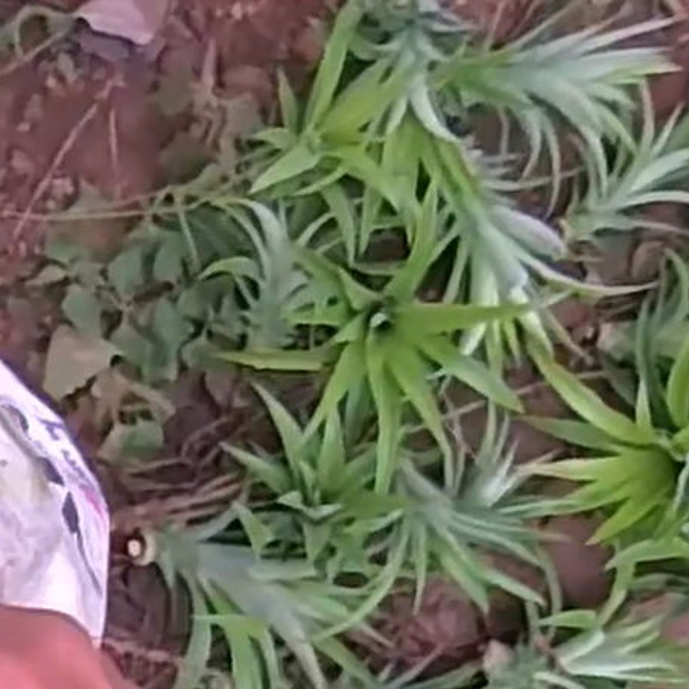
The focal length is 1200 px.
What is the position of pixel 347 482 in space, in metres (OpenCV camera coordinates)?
(0.002, 0.123, 1.054)

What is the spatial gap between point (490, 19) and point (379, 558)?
48.8cm

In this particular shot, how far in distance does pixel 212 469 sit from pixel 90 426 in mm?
133

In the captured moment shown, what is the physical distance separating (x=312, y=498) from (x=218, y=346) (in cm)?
16.5

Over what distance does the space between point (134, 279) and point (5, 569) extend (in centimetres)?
60.1

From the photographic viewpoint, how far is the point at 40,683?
28.4cm

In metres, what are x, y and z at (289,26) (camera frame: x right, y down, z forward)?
(-0.049, -0.278, 1.069)

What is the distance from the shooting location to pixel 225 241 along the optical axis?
105.1 cm

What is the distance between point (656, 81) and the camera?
1.17 metres

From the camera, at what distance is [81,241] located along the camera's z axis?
1039mm

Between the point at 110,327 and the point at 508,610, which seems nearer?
the point at 110,327

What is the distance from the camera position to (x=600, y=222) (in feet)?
3.88

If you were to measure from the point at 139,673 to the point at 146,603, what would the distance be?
0.271ft

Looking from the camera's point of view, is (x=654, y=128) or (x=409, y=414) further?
(x=654, y=128)

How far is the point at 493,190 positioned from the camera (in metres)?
1.08

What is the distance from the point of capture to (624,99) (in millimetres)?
1138

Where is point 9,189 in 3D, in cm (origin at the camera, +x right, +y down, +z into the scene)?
(-28.8, -13.3, 103.1)

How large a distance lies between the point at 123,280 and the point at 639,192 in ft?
1.66

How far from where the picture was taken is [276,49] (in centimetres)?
106.7

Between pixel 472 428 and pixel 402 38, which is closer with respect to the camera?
pixel 402 38

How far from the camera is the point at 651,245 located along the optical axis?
1.20 metres
